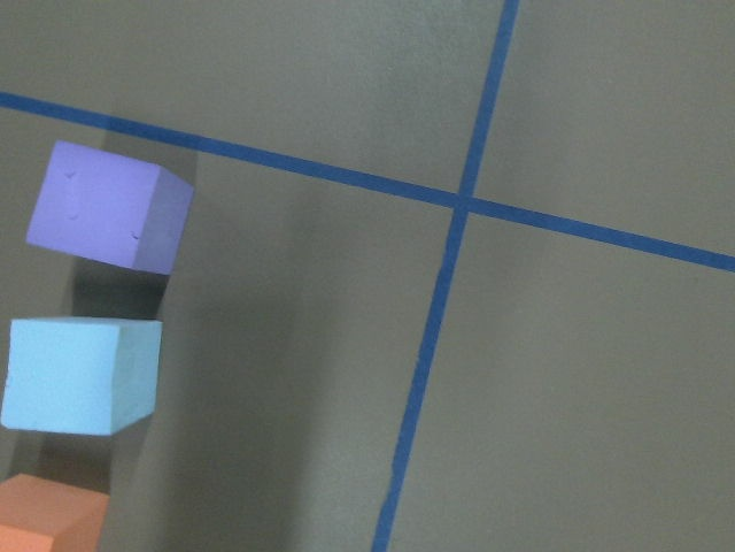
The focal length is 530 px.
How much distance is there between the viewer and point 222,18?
0.360m

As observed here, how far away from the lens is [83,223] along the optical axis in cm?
29.1

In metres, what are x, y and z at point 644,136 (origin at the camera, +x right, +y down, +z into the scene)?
(0.188, -0.094, 0.360)

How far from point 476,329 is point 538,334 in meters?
0.041

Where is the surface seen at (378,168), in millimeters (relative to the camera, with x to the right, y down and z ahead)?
(7, -71, 356)

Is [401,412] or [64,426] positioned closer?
[64,426]

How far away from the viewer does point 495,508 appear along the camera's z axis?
34.6 centimetres

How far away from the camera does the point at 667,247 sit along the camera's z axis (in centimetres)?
35.6

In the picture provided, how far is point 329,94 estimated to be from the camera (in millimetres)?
359

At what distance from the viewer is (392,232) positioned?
1.163 feet

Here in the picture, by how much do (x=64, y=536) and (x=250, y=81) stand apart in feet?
0.979

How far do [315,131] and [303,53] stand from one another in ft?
0.179

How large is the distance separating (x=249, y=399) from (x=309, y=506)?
0.261 ft

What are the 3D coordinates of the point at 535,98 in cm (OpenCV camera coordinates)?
(11.4, -11.9, 36.0)

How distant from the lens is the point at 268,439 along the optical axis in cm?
34.6

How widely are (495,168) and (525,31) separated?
3.84 inches

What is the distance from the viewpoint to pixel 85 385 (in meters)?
0.277

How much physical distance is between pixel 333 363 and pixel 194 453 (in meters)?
0.107

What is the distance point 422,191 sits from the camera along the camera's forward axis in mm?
356

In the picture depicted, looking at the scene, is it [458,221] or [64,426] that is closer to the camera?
[64,426]
